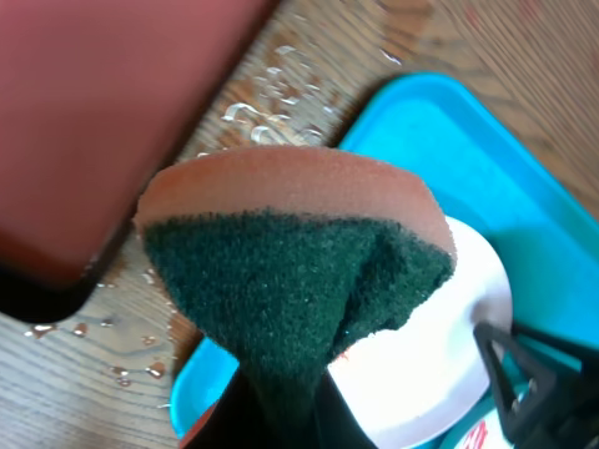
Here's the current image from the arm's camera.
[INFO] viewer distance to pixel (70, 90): 21 cm
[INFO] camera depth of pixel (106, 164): 23 cm
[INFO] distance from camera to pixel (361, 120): 26 cm
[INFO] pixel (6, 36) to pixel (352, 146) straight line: 20 cm
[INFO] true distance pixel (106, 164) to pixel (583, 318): 41 cm
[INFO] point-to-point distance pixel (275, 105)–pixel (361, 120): 5 cm
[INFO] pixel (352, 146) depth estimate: 26 cm
